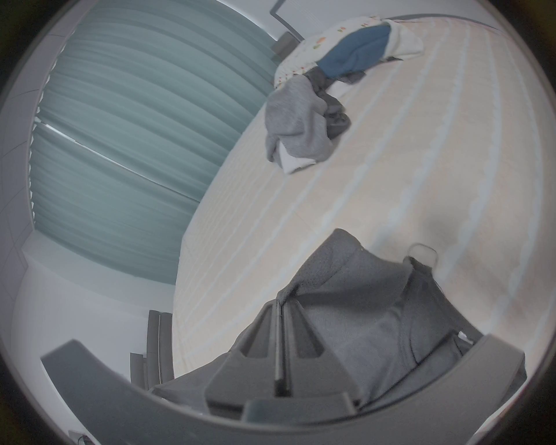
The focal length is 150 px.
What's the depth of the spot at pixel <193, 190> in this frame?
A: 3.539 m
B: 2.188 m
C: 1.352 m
C
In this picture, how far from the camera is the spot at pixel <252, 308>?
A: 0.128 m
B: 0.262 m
B
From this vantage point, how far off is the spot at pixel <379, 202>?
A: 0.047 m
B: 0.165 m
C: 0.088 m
B
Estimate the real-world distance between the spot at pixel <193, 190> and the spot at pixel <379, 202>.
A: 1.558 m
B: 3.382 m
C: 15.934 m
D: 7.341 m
A
